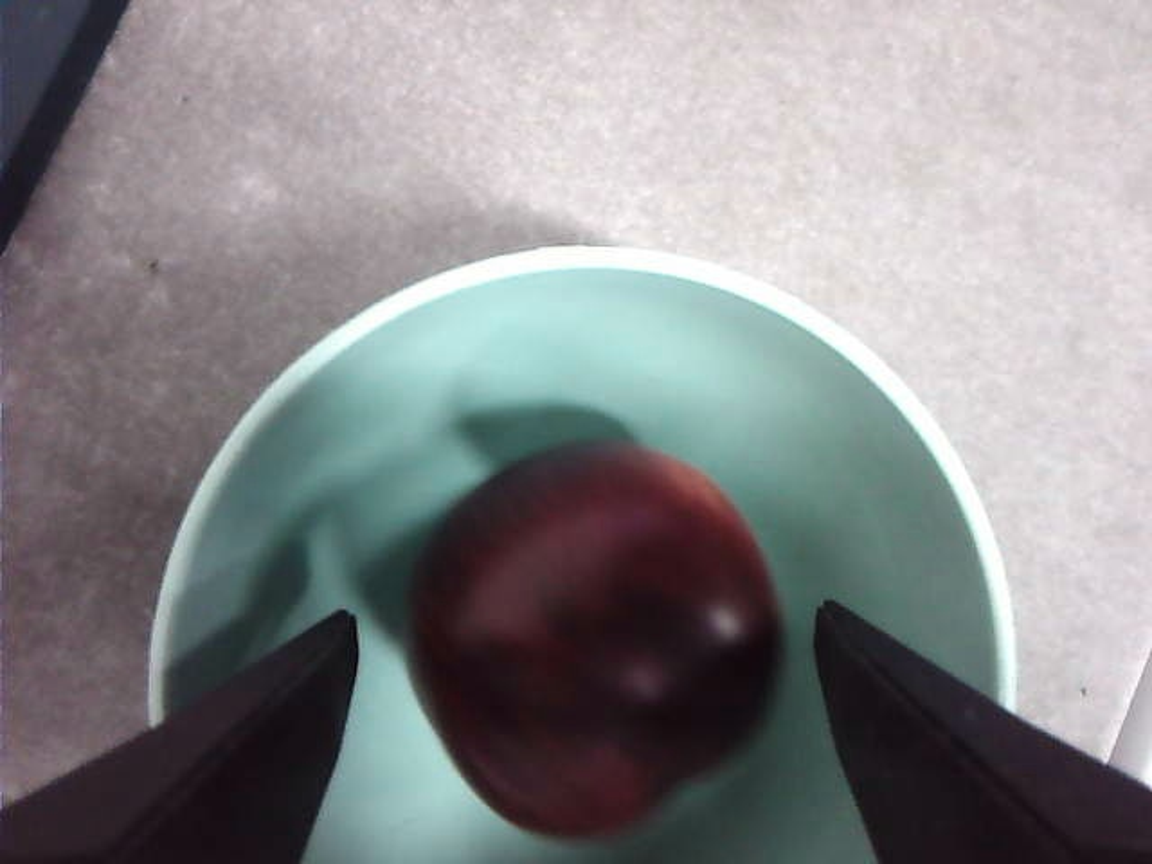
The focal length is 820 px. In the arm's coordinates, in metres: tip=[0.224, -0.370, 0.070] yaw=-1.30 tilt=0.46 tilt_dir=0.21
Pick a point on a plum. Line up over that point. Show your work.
Plum: pixel (594, 638)
Spot straight below the gripper: (596, 629)
Gap right in the picture: about 0.000 m
Gap up in the picture: about 0.000 m
Picture right, in the arm's axes = (cos(yaw), sin(yaw)) = (cos(-1.30), sin(-1.30)) = (0.267, -0.964)
Picture up, in the arm's axes = (-sin(yaw), cos(yaw)) = (0.964, 0.267)
Move = gap right * picture right + gap up * picture up = 0.000 * (0.267, -0.964) + 0.000 * (0.964, 0.267) = (0.000, 0.000) m
Goal = tip + move = (0.224, -0.370) + (0.000, 0.000) = (0.224, -0.370) m
Distance to move = sqrt(0.000^2 + 0.000^2) = 0.000 m
Lined up to begin with (within 0.02 m)? 0.000 < 0.02, so yes
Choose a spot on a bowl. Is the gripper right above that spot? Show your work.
Bowl: pixel (846, 468)
Spot straight below the gripper: (596, 629)
Gap right in the picture: about 0.044 m
Gap up in the picture: about 0.024 m
Picture right, in the arm's axes = (cos(yaw), sin(yaw)) = (cos(-1.30), sin(-1.30)) = (0.267, -0.964)
Picture up, in the arm's axes = (-sin(yaw), cos(yaw)) = (0.964, 0.267)
Move = gap right * picture right + gap up * picture up = 0.044 * (0.267, -0.964) + 0.024 * (0.964, 0.267) = (0.035, -0.036) m
Goal = tip + move = (0.224, -0.370) + (0.035, -0.036) = (0.259, -0.406) m
Distance to move = sqrt(0.035^2 + (-0.036)^2) = 0.050 m
Lined up (within 0.02 m)? 0.050 >= 0.02, so no
